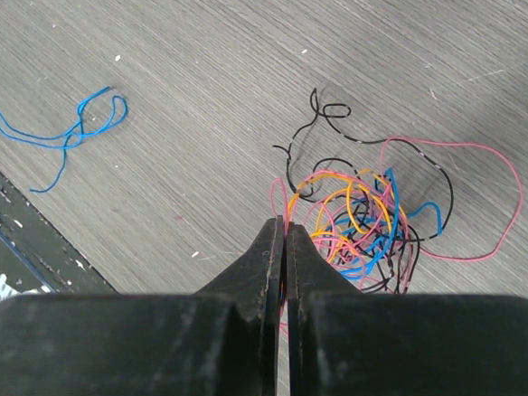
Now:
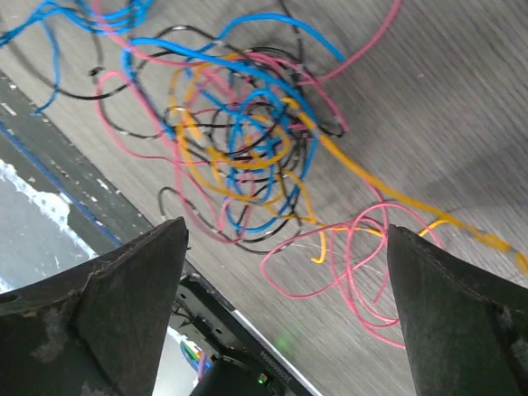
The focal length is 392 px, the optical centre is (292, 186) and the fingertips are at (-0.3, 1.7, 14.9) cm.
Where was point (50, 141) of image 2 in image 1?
[44, 240]
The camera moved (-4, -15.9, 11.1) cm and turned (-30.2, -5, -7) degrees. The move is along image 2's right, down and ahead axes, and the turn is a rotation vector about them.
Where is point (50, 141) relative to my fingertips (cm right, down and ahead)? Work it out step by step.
Match in image 1: (44, 240)
Lens distortion: small
Without the rotation = (44, 240) rotated by (30.2, 5, 7) degrees = (79, -3)
Disparity in y = -3 - 141 = -144 px
Pixels from centre = -3 - 186 = -189 px
Depth = (focal length * move down - pixels from centre * move ahead) / disparity = (392 * (-15.9) - (-189) * 11.1) / (-144) = (-6232.8 - (-2097.9)) / (-144) = -4134.9 / (-144) = 28.7 cm
Right of the camera: about -17.9 cm
Down from the camera: about -3.3 cm
Offset = (right, down, depth) - fingertips = (-17.9, -3.3, 28.7) - (-0.3, 1.7, 14.9) = (-17.6, -5.0, 13.8) cm
Between the fingers? no
